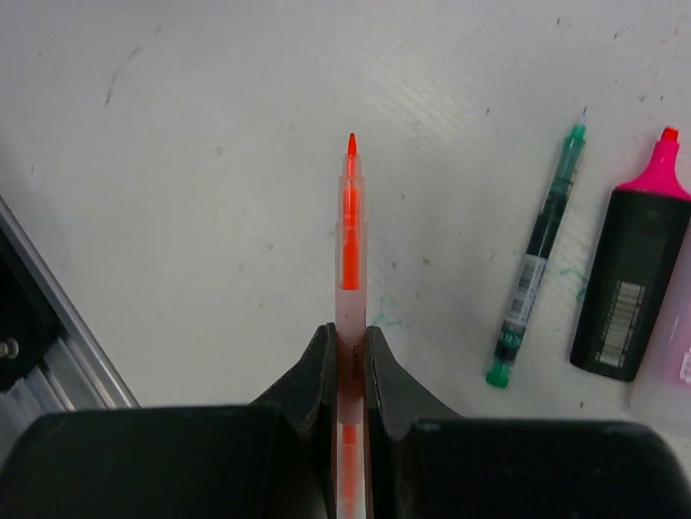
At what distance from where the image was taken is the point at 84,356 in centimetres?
27.6

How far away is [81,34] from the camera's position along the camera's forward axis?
0.924 feet

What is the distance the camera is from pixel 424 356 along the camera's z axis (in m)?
0.201

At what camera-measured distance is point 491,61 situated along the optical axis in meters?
0.193

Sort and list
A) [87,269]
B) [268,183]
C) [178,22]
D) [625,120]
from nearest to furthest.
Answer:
[625,120] → [268,183] → [178,22] → [87,269]

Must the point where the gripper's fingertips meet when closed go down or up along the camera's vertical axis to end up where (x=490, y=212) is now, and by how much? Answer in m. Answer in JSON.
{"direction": "up", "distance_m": 0.042}

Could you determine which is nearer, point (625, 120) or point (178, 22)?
point (625, 120)

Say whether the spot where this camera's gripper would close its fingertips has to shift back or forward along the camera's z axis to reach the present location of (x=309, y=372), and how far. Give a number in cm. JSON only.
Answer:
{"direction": "back", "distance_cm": 5.0}

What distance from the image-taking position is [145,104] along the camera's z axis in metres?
0.262

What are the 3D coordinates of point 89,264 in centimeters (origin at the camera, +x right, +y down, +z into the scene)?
(-17.5, -0.1, 27.7)

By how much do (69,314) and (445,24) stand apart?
0.287 meters

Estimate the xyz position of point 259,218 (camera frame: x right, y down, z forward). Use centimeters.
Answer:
(-5.2, -2.6, 23.2)

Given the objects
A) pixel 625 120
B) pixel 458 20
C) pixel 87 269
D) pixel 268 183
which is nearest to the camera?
pixel 625 120

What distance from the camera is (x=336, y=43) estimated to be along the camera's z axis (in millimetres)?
219

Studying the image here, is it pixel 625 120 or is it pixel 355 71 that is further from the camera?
pixel 355 71

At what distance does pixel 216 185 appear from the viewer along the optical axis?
0.796ft

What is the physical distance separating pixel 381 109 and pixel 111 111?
0.599 feet

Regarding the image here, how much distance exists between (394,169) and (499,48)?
71mm

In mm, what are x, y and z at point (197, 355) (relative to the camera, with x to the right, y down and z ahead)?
(-91, 52, 246)

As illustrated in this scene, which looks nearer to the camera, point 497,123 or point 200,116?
point 497,123

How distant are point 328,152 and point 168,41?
0.434ft

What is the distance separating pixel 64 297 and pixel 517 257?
0.939ft

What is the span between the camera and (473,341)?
0.193m

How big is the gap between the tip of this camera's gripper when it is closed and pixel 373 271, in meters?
0.064

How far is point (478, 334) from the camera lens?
7.57 inches

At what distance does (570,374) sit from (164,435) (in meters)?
0.185

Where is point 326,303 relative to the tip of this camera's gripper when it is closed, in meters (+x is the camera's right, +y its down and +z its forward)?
(-0.013, 0.001, 0.069)
